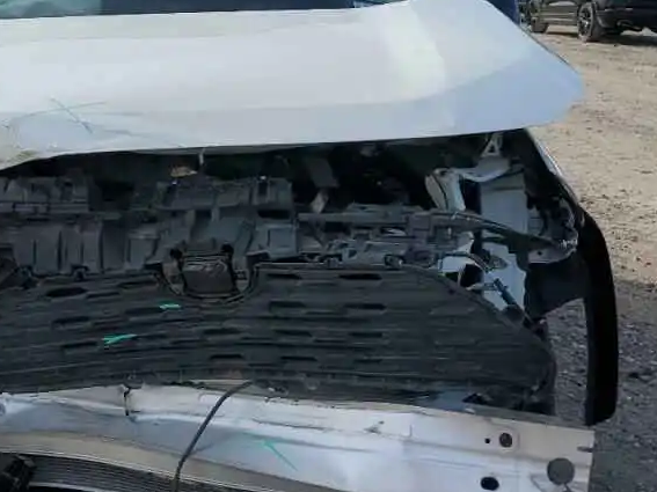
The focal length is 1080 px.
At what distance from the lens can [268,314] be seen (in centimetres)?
206

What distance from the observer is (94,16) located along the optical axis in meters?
2.94

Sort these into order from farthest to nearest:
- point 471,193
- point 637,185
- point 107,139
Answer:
point 637,185
point 471,193
point 107,139

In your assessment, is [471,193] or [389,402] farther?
[471,193]

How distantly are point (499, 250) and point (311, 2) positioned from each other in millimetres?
1375

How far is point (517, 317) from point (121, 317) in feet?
2.65

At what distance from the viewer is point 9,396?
2.08 metres

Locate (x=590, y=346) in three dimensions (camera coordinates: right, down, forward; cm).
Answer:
(66, 25, 289)

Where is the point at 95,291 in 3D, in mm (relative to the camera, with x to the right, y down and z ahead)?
(-446, 88, 2036)

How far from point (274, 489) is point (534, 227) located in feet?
2.80

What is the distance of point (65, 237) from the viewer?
2.12m

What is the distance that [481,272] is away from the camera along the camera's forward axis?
2323mm

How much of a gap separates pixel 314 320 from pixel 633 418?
2.25 m

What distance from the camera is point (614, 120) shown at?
10805mm

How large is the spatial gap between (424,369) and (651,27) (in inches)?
739

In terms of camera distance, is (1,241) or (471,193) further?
(471,193)

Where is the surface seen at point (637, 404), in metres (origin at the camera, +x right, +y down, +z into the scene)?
(1.10, 0.57, 4.12)

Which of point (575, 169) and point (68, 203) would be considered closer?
point (68, 203)

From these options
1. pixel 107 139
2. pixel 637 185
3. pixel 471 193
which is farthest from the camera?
pixel 637 185

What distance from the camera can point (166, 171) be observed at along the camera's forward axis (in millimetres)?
2261

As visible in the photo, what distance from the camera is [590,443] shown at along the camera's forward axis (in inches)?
81.9

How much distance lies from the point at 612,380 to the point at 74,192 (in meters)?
1.50

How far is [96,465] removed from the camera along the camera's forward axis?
216 centimetres
